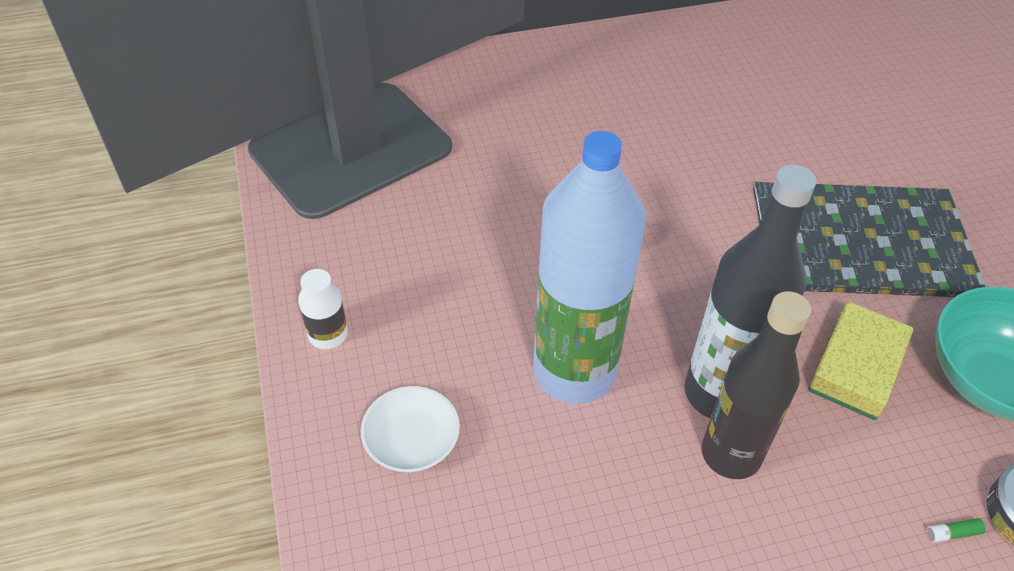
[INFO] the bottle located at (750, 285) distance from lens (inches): 30
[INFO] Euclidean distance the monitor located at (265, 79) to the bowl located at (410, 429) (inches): 17
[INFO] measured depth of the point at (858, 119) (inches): 48
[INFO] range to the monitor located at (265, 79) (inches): 40
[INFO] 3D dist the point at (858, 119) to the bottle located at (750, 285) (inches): 22
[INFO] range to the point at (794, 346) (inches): 29
